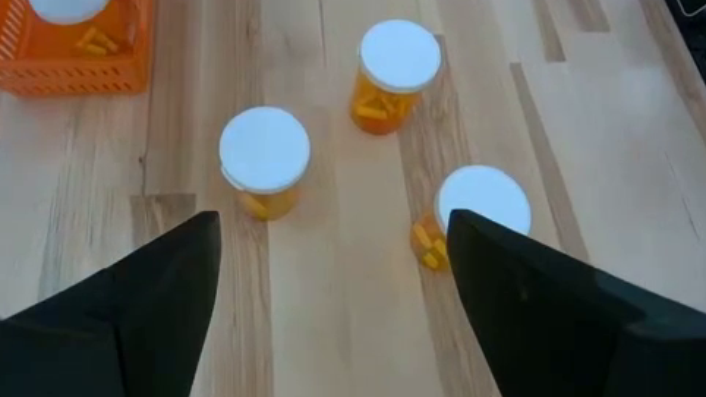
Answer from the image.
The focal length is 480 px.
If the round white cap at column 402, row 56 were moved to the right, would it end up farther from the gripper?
Yes
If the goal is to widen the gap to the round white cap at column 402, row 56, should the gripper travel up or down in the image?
down
